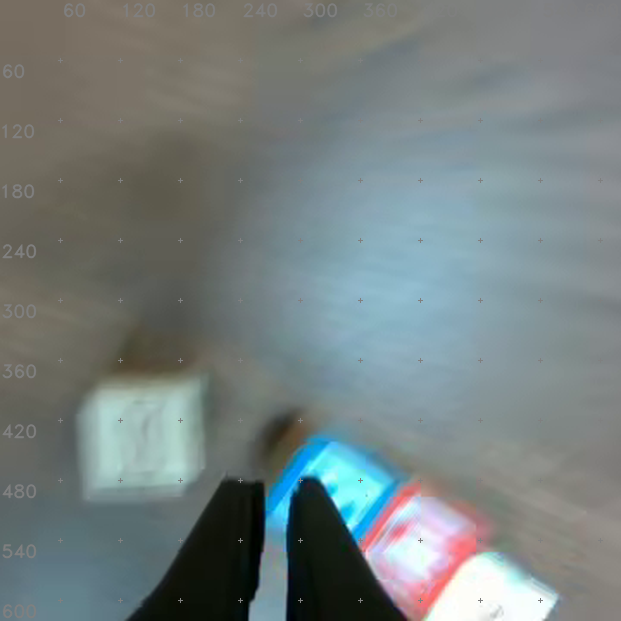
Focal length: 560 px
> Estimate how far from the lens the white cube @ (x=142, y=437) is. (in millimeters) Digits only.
188
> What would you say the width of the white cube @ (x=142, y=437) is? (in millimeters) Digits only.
43
